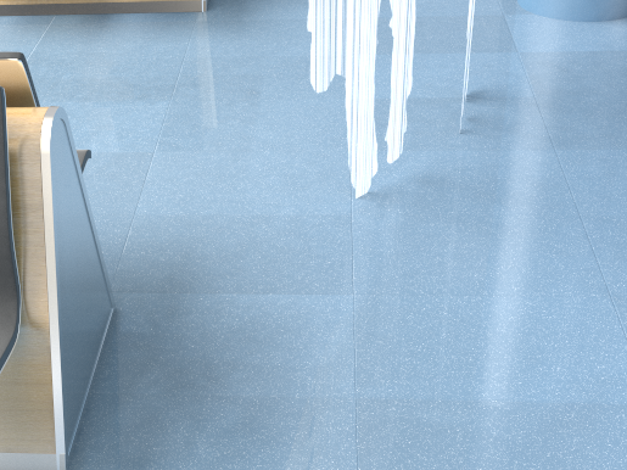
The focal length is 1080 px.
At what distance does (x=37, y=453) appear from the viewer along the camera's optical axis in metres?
2.53

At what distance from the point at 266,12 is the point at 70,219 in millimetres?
3061

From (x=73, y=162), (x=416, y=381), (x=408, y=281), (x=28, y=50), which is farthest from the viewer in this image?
(x=28, y=50)

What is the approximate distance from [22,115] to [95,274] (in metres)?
0.60

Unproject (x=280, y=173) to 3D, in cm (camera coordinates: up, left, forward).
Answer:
(22, 12, 394)

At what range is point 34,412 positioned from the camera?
2.51 metres

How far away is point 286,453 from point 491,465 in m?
0.49

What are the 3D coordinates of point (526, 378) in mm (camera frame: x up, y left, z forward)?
(-378, -557, 2894)

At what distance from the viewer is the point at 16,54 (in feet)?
8.19

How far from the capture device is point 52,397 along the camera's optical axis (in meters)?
2.51

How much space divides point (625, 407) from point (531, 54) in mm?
2450

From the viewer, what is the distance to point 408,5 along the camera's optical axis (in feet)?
11.9

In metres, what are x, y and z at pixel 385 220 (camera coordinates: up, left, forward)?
(0.04, -0.23, 3.63)

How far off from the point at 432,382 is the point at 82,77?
2570 mm

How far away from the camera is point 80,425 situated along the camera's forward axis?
8.85 feet

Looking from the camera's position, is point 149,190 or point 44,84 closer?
point 149,190

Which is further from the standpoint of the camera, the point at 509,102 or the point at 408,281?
the point at 509,102

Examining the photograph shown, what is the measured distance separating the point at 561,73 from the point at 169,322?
2344mm

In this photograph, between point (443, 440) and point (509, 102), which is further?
point (509, 102)

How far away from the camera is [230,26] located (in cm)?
531

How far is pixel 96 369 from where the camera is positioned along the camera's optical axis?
9.48 ft

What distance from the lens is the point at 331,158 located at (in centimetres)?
404

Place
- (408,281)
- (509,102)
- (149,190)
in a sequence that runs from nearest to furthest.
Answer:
1. (408,281)
2. (149,190)
3. (509,102)
